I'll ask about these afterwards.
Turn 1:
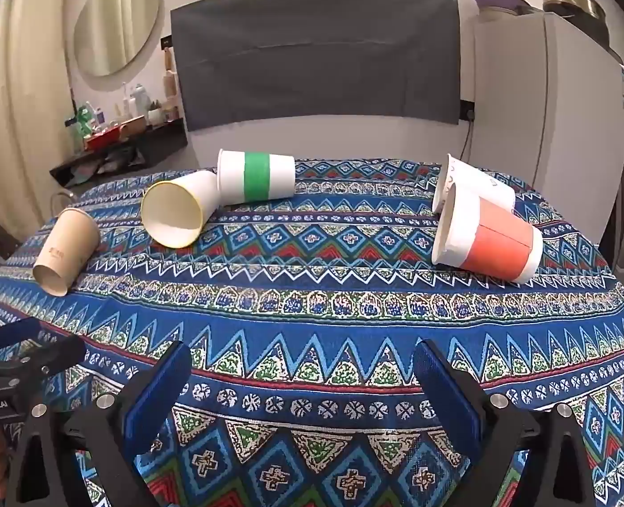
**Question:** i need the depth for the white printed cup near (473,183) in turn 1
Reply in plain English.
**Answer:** Roughly 25.2 cm.

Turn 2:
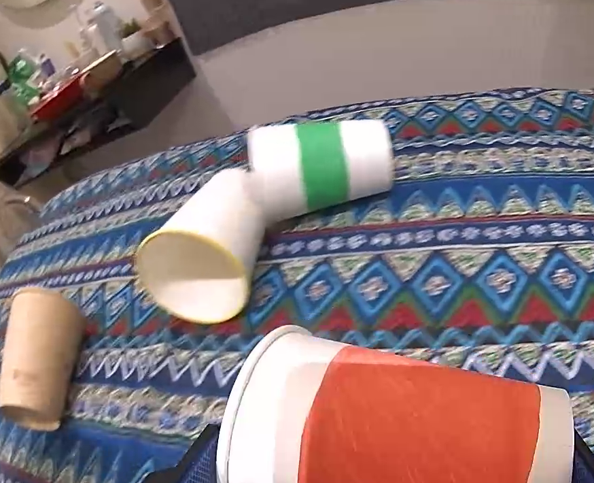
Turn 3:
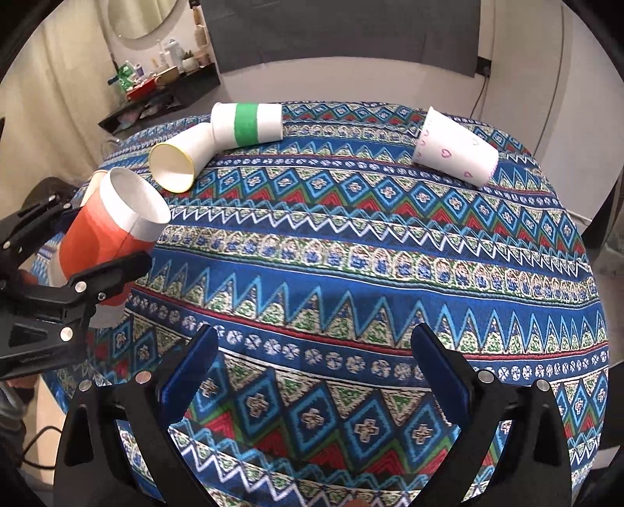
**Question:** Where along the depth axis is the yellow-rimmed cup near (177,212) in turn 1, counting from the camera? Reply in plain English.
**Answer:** Somewhere near 26.3 cm.

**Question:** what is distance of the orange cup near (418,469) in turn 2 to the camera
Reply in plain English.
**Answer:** Roughly 8.3 cm.

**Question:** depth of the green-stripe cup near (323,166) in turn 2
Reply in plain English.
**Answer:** 27.1 cm or so.

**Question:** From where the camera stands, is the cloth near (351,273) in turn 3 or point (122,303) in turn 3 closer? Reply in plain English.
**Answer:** Closer: point (122,303) in turn 3

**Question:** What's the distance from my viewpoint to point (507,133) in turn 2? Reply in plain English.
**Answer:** It's roughly 32.2 cm from the lens.

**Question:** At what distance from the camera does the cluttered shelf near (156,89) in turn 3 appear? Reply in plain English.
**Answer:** Roughly 69.1 cm.

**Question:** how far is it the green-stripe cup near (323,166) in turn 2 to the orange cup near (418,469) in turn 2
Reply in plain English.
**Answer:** Best guess: 21.4 cm.

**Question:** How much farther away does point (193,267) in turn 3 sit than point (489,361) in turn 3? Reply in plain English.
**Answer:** About 7.3 cm.

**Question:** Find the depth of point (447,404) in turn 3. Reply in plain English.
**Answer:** Somewhere near 6.6 cm.

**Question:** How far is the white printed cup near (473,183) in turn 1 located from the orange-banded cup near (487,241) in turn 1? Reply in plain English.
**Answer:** 10.6 cm

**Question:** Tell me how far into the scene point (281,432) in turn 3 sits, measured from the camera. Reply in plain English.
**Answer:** 12.1 cm from the camera.

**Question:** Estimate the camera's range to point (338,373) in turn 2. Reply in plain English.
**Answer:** Its depth is about 10.6 cm.

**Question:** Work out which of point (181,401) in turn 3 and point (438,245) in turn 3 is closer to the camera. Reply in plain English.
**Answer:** Point (181,401) in turn 3 is closer.

